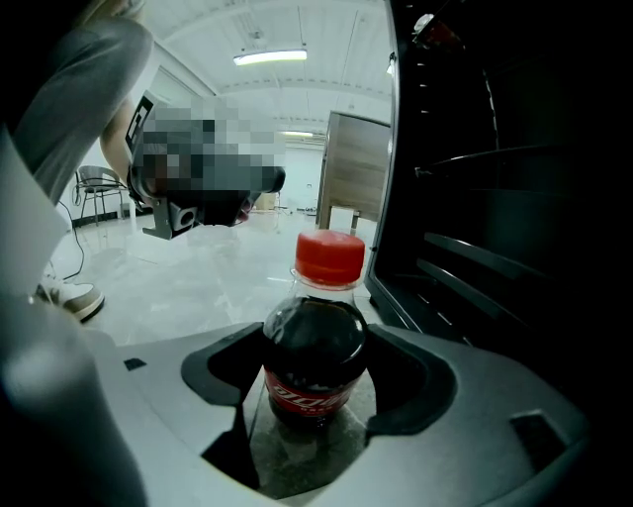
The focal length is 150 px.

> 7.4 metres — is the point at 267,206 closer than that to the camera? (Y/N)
Y.
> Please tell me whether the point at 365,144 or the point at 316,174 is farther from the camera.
The point at 316,174.
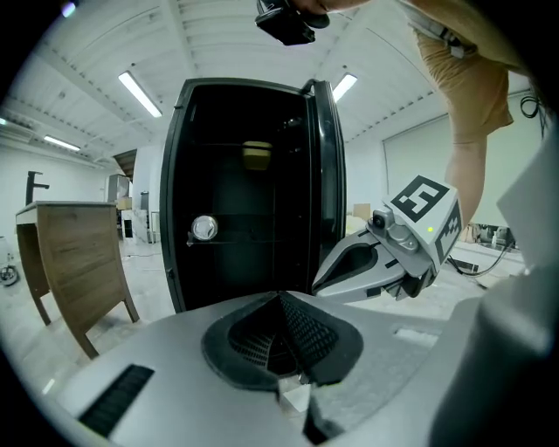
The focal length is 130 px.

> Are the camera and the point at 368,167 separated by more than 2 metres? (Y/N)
Y.
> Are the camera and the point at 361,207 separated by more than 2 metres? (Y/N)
Y.
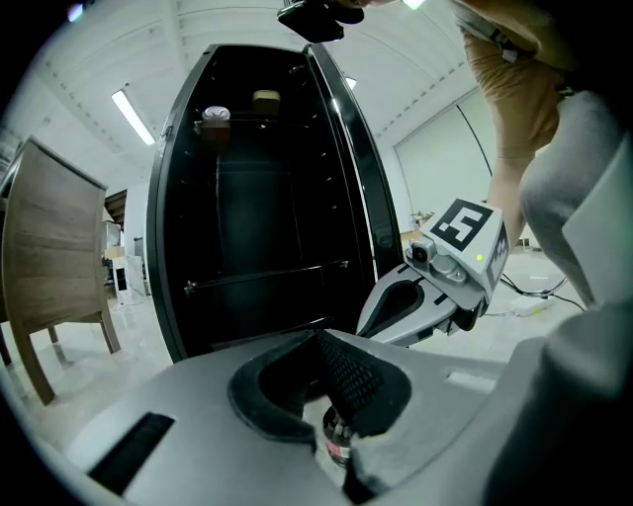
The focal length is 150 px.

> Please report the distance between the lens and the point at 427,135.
Approximately 2.5 metres.
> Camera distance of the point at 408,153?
Approximately 3.0 metres.
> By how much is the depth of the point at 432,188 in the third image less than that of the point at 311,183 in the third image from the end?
2.2 metres.
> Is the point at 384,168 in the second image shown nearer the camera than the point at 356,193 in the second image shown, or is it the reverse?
The point at 384,168 in the second image shown.
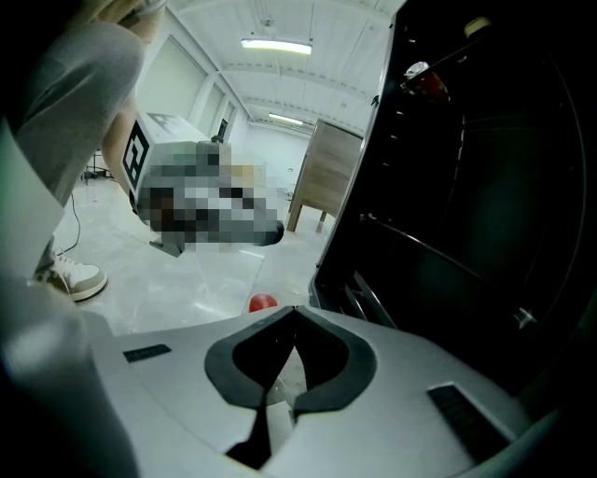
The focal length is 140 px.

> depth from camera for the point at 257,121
Approximately 4.3 metres.
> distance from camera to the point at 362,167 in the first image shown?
Approximately 0.8 metres.
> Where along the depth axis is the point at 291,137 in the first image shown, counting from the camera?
Approximately 4.2 metres.
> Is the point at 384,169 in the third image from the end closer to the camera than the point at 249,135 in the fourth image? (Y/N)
Y.
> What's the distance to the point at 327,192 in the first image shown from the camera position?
Approximately 0.9 metres.
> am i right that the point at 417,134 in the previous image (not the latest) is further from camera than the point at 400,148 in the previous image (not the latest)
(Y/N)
N.
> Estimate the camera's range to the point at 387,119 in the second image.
Approximately 2.2 metres.
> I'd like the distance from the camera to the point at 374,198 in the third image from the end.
Approximately 3.2 metres.
